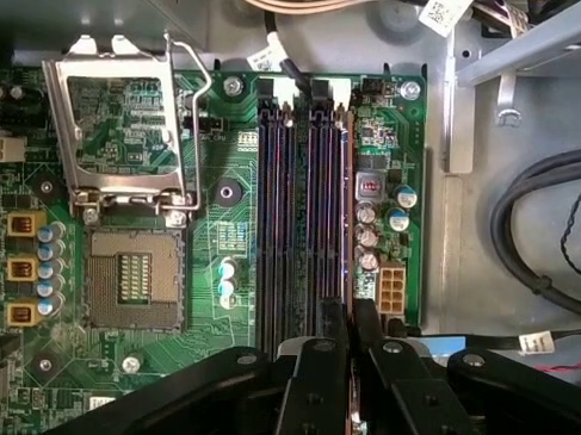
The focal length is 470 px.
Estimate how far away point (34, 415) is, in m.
0.198
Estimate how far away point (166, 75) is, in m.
0.169
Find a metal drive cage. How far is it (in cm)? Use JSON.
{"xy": [566, 20], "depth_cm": 10.9}
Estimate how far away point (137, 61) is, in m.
0.167
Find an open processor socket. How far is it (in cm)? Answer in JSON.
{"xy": [134, 275], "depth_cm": 19.4}
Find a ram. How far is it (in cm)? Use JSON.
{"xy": [347, 221], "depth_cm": 18.2}
